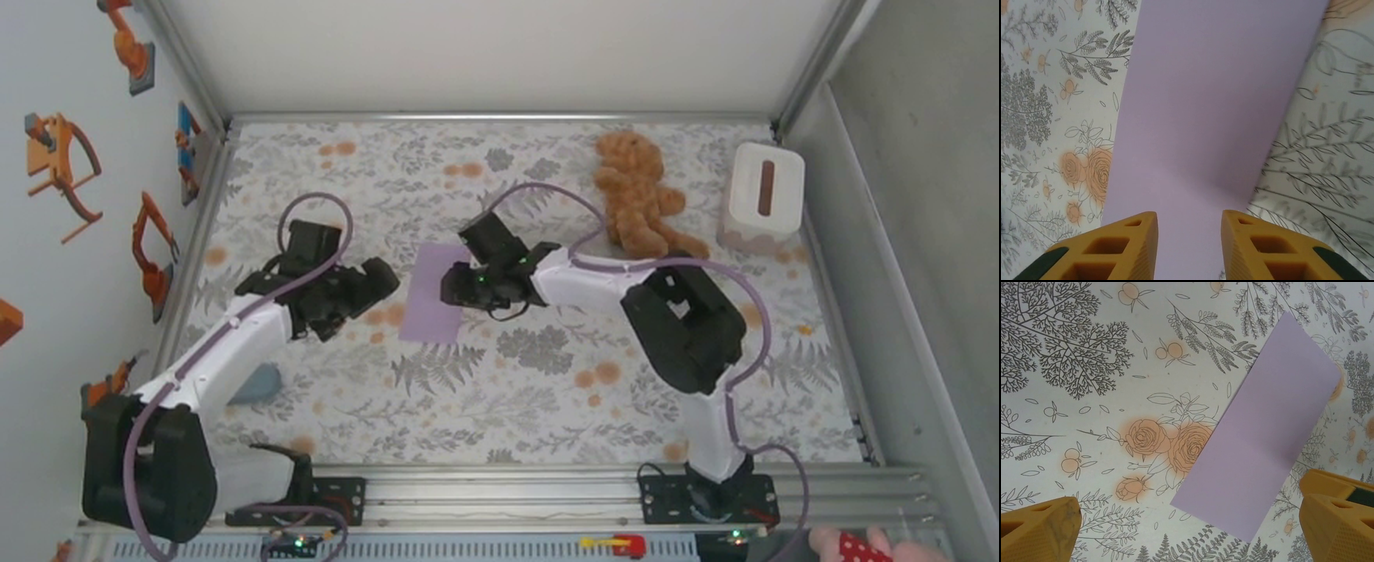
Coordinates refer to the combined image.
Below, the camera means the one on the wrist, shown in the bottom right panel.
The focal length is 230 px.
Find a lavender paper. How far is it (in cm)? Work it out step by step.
Pixel: (1263, 433)
Edges: (1210, 523), (1316, 344)
Size in the image = √((1316 − 1210)² + (523 − 344)²) = 208 px
Real size ≈ 20.0 cm
Depth = focal length × real size ÷ size in the image = 230 × 20.0 ÷ 208 = 22.1 cm
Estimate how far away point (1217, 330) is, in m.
0.179
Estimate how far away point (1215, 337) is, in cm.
18.0
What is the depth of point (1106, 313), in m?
0.146
